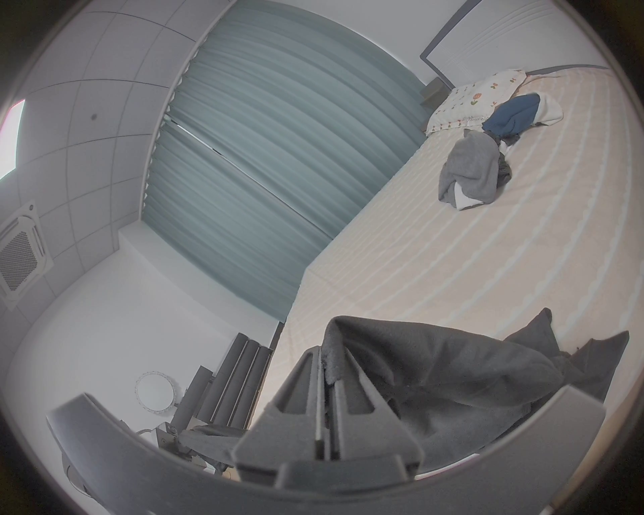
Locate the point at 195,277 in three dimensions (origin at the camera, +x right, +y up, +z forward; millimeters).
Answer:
(-1801, -278, 2144)

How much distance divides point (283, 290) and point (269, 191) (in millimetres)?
1257

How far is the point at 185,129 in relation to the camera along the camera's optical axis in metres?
1.317

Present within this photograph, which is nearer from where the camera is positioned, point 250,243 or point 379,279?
point 379,279

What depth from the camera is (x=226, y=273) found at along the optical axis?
2.236 metres

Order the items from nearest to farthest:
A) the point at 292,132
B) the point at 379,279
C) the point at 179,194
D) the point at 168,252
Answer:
the point at 379,279 < the point at 292,132 < the point at 179,194 < the point at 168,252

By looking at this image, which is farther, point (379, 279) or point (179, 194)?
point (179, 194)

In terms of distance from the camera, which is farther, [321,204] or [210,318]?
[210,318]

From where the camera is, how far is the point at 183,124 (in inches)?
50.80

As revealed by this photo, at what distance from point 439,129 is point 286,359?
5.169 ft

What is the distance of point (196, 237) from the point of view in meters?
1.999

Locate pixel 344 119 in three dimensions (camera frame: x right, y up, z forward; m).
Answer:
(0.197, 1.162, 1.218)

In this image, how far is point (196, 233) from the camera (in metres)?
1.974

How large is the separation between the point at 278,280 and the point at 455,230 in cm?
201.7

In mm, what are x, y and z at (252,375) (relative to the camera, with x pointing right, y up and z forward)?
(-863, -1467, 1825)

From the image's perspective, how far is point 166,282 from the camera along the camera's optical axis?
1.865 meters

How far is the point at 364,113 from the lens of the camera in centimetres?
117.1

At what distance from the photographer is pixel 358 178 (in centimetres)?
145.2

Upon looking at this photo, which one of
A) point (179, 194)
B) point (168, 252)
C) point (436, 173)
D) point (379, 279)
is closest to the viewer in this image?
point (379, 279)

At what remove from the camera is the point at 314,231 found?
1.759m

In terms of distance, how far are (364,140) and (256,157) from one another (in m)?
0.996

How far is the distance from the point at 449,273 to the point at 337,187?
137.0cm

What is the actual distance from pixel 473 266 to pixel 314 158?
1.488 m
